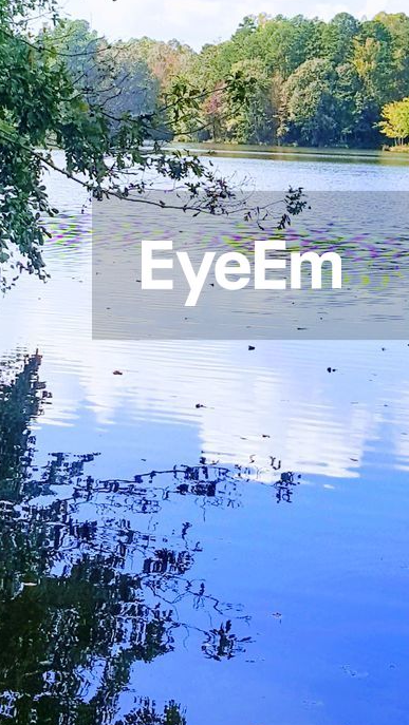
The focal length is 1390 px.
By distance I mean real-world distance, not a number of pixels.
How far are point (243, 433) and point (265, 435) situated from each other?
0.67ft

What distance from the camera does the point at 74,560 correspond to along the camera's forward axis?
28.8 ft

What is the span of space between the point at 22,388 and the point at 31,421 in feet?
5.39

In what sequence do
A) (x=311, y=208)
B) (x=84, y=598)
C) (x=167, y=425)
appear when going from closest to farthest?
(x=84, y=598) → (x=167, y=425) → (x=311, y=208)

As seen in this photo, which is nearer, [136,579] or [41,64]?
[136,579]

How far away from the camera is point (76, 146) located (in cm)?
1347

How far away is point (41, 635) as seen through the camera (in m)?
7.55

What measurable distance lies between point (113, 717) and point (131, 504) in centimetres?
364

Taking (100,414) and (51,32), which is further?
(51,32)

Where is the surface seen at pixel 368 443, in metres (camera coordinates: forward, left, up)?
(12.61, -1.48, -0.73)

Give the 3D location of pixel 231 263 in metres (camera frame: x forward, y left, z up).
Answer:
(31.09, -0.62, 2.23)

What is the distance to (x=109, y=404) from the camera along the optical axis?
1388cm

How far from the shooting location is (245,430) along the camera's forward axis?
42.6ft

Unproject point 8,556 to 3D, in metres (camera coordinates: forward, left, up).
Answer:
(8.84, 1.23, -1.22)

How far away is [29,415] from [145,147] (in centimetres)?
295

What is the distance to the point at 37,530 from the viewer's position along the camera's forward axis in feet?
30.9

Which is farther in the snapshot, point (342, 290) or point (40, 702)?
point (342, 290)

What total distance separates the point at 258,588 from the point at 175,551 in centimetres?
75

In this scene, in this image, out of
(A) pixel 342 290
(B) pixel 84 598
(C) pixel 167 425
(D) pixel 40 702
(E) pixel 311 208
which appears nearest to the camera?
(D) pixel 40 702

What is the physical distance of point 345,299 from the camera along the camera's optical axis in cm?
2435

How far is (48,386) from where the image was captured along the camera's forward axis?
1477 cm

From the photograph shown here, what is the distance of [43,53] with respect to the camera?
45.9 ft

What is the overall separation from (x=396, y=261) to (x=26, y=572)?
23836 mm
